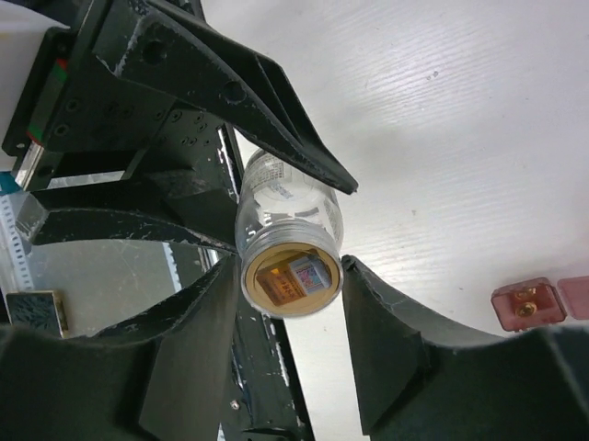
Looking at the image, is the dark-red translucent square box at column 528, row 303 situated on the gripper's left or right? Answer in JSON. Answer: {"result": "right"}
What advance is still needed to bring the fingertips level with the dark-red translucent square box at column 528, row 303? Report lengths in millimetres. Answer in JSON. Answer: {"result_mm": 26}
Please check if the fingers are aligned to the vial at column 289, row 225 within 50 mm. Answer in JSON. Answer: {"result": true}
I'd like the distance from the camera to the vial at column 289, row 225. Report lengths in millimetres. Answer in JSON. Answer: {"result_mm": 136}
